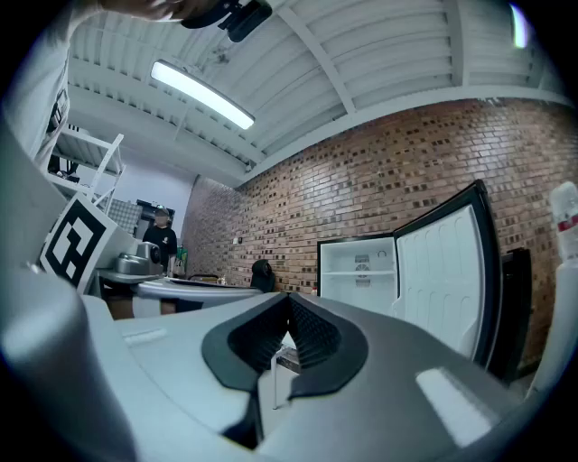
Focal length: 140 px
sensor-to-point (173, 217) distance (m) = 4.00
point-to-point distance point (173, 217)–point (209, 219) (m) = 2.41
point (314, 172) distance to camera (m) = 1.36
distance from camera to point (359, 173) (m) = 1.05
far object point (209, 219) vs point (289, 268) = point (209, 219)
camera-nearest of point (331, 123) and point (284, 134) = point (331, 123)
